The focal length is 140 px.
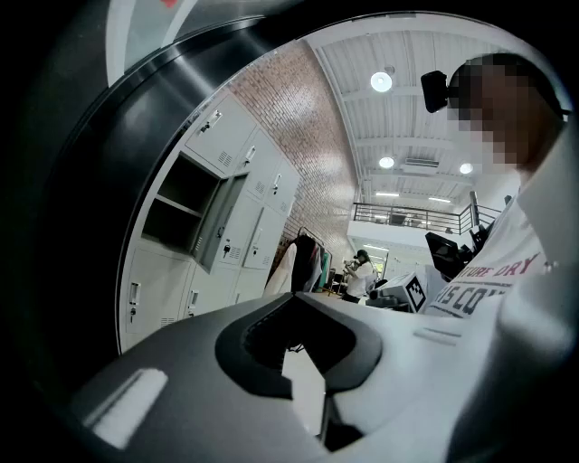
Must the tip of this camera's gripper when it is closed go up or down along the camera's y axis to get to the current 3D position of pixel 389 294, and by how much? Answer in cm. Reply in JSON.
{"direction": "down", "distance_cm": 6.4}

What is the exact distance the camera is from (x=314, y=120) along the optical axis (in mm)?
2146

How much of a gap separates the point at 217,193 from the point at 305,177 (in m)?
1.760

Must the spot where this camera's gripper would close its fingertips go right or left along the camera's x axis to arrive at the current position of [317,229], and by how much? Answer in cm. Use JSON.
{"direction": "right", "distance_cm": 58.6}

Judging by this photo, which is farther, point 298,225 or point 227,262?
point 298,225

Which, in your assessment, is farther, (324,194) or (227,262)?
(324,194)

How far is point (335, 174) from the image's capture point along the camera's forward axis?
3323 millimetres

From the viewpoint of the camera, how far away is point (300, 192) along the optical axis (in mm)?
2078

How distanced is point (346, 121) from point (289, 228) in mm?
4362

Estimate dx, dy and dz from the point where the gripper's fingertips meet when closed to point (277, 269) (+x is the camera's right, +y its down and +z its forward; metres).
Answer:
(-0.151, 0.402, 1.437)

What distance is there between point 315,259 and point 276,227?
80.5 cm

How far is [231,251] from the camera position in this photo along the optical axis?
75.6 centimetres

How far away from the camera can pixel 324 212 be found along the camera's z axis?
9.856ft

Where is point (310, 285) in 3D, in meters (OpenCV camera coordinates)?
(0.270, 0.709, 1.661)

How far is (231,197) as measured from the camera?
52.7cm

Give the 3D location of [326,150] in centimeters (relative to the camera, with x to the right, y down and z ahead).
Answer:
(79.8, -174.0, 268.7)

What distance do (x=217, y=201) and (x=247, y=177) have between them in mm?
204

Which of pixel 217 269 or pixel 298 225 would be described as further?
pixel 298 225

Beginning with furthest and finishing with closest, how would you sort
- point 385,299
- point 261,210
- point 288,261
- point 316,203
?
point 316,203 > point 288,261 > point 261,210 > point 385,299

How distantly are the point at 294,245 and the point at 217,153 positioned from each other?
1.298 meters

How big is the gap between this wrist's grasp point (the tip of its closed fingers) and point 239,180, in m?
0.553

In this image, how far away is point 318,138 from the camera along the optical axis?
7.761ft

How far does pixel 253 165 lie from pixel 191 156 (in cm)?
38.2

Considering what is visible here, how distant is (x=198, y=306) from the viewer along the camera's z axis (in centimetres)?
60.5

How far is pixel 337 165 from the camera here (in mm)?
3416

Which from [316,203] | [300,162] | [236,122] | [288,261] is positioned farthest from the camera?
[316,203]

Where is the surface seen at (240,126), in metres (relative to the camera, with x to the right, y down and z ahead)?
(-0.289, -0.610, 0.661)
